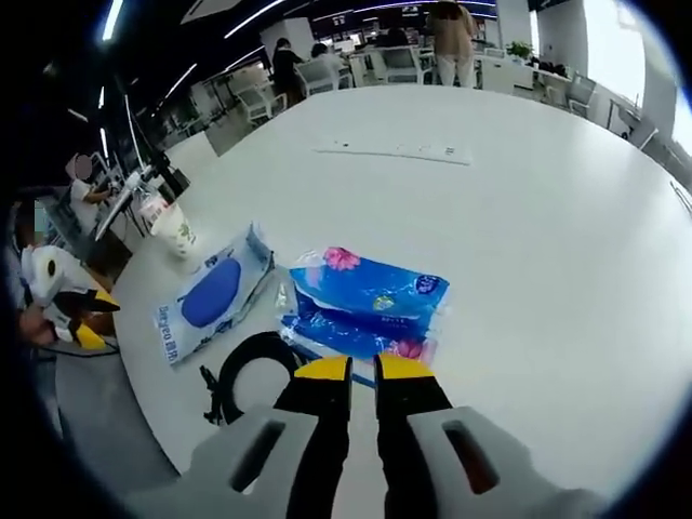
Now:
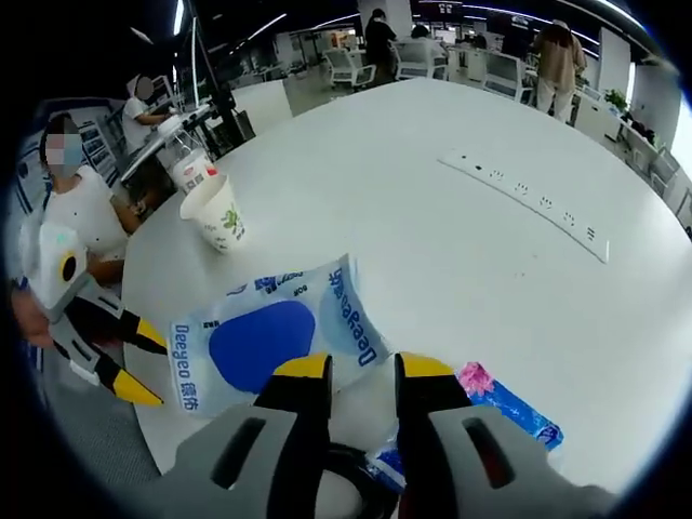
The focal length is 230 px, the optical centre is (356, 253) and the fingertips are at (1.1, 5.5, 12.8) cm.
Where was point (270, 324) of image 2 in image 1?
[216, 279]
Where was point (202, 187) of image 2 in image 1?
[162, 215]
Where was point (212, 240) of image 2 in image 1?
[175, 248]
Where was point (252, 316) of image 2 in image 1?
[205, 280]
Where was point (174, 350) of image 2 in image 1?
[159, 323]
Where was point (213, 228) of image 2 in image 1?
[174, 237]
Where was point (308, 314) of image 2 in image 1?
[236, 263]
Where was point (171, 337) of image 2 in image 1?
[156, 316]
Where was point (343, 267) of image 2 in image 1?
[251, 229]
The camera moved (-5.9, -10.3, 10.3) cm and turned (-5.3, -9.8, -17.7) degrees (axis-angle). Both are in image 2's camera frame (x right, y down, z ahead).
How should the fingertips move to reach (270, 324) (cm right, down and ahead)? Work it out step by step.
In image 1: (216, 279)
Lens distortion: too large to triangulate
Depth by eye ≈ 17.9 cm
Right of the camera ≈ -7.3 cm
Down from the camera ≈ 6.1 cm
Offset = (right, down, depth) − fingertips = (-7.3, 6.1, 17.9) − (1.1, 5.5, 12.8) = (-8.4, 0.6, 5.1) cm
Between the fingers? no
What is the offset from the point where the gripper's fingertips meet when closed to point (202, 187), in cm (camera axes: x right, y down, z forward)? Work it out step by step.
In image 1: (162, 215)
Lens distortion: too large to triangulate
Depth by eye ≈ 22.7 cm
Right of the camera ≈ -18.8 cm
Down from the camera ≈ -8.0 cm
Offset = (right, down, depth) − fingertips = (-18.8, -8.0, 22.7) − (1.1, 5.5, 12.8) = (-19.9, -13.5, 9.9) cm
Between the fingers? no
